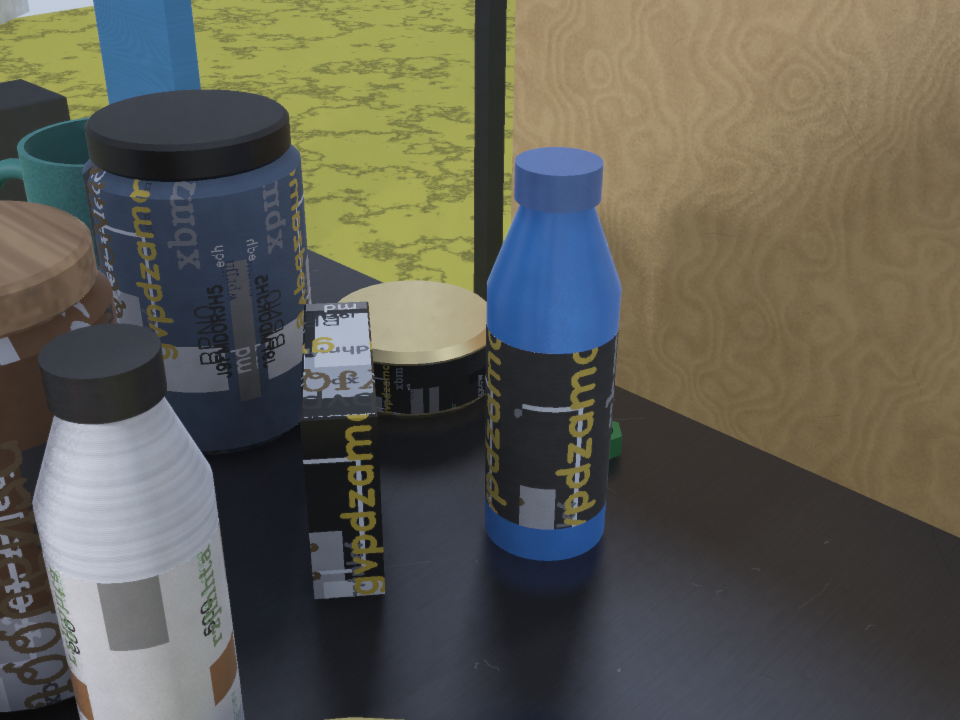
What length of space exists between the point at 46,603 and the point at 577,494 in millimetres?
187

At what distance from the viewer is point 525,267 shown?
0.38m

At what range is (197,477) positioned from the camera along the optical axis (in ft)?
0.99

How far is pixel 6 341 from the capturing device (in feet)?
1.01

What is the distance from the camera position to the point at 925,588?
1.378ft

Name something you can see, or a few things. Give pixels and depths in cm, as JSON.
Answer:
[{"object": "bottle", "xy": [132, 536], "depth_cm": 28.8}, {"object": "box", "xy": [341, 451], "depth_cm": 38.2}]

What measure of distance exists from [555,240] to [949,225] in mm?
350

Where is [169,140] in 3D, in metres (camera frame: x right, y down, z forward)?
(-0.119, -0.084, 0.432)

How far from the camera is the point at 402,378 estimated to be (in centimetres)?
50.8

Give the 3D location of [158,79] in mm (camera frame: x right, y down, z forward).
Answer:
(-581, -507, 2038)

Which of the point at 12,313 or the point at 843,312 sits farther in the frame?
the point at 843,312

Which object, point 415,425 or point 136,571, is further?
point 415,425

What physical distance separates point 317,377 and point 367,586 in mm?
79

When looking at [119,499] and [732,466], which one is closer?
[119,499]

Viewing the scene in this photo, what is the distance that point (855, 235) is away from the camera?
675 mm

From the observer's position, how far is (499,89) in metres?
1.91

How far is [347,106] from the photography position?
144.02 inches

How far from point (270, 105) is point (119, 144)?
0.07m
